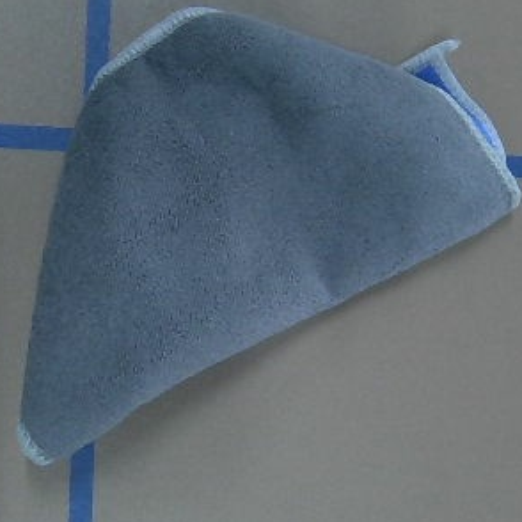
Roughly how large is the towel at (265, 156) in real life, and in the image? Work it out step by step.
True size ≈ 20.5 cm
Endpoints: (40, 278), (446, 59)
Size in the image = √((446 − 40)² + (278 − 59)²) = 461 px
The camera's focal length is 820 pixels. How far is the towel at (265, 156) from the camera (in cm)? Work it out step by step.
Depth = focal length × true size ÷ size in the image = 820 × 20.5 ÷ 461 = 36.5 cm
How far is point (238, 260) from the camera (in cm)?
34.6
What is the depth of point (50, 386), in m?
0.329
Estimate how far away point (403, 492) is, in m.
0.371
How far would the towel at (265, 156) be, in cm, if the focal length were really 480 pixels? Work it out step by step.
Depth = focal length × true size ÷ size in the image = 480 × 20.5 ÷ 461 = 21.3 cm
